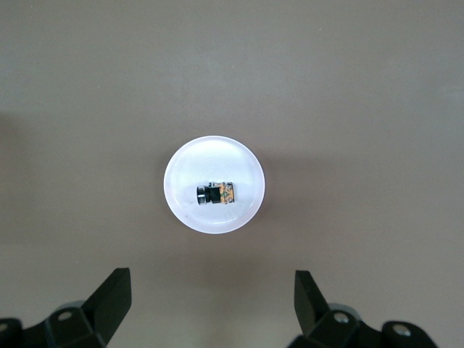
Question: Give the horizontal offset in the image from the fingertips to the plate @ (213, 159). Answer in mm.
Answer: My estimate is 23 mm left.

Question: Up or down, and how much, to bring the fingers in line with the plate @ (213, 159) in the wrist camera picture in mm?
Answer: Looks like 47 mm up.

Question: How far forward until the jaws are level with the plate @ (213, 159) in mm?
Answer: Approximately 366 mm.

